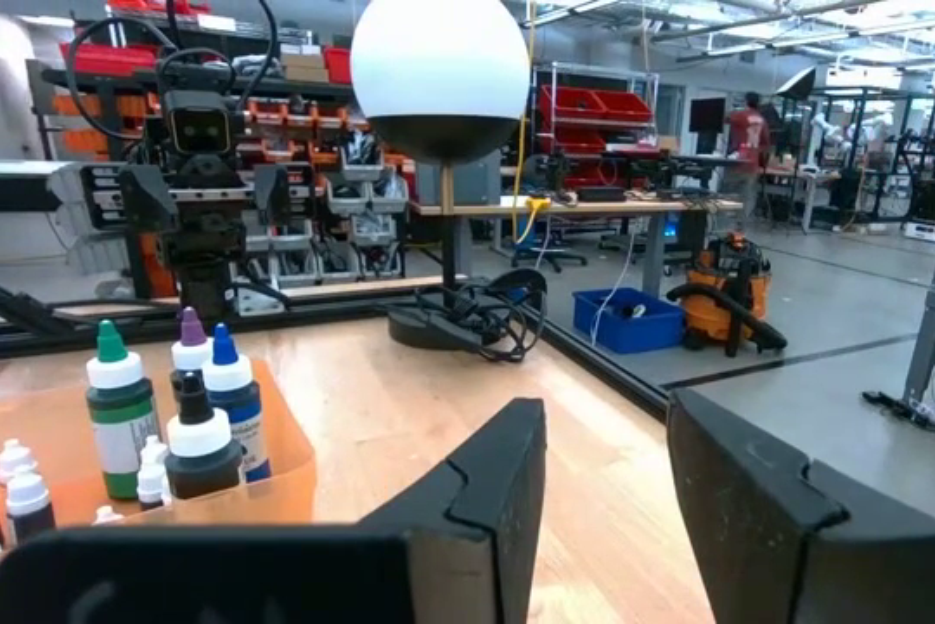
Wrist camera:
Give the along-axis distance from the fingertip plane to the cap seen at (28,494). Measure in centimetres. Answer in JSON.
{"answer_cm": 16.5}

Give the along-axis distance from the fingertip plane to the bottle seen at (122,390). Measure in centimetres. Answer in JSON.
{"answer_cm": 21.8}

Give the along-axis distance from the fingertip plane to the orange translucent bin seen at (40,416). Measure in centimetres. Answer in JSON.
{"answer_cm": 22.7}

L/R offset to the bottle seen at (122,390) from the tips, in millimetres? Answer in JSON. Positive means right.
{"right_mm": -286}

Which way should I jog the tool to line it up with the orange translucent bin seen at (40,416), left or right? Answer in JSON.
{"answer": "left"}

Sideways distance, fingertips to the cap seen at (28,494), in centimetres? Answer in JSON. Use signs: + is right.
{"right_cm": -31.1}

